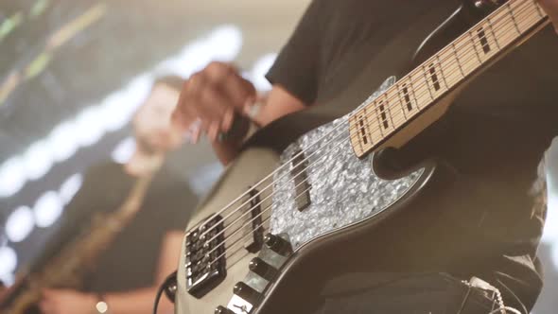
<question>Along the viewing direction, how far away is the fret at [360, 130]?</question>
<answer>Approximately 1004mm.</answer>
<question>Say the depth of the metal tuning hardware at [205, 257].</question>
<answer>Approximately 1098mm.</answer>
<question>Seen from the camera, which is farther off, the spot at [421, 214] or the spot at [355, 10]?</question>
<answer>The spot at [355, 10].</answer>
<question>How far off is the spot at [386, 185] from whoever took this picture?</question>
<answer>Approximately 947mm.</answer>
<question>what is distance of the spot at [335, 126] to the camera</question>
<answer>Approximately 1067mm.</answer>
